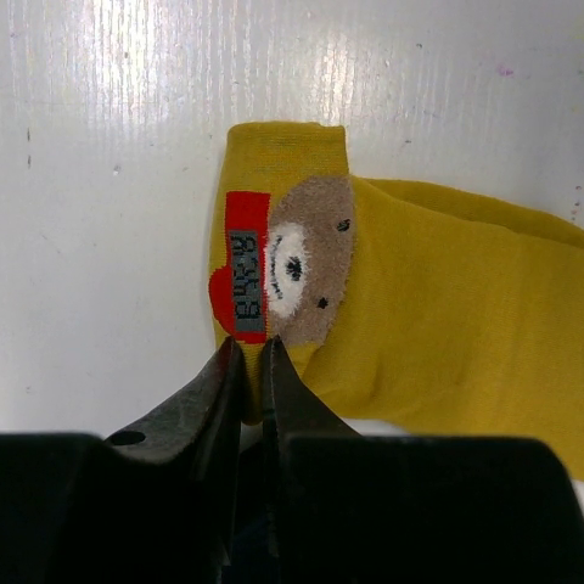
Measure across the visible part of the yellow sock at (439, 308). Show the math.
True size ≈ 8.2 cm
Endpoints: (407, 428), (471, 194)
Apparent size = √((471 − 407)² + (428 − 194)²) = 243 px
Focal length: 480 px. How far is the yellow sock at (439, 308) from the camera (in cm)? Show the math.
Distance from the camera = focal length × true size ÷ apparent size = 480 × 8.2 ÷ 243 = 16.2 cm
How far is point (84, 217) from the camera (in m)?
0.15
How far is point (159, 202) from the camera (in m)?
0.15
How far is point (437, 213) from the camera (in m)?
0.15
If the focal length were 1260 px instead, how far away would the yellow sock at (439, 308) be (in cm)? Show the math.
Distance from the camera = focal length × true size ÷ apparent size = 1260 × 8.2 ÷ 243 = 42.5 cm
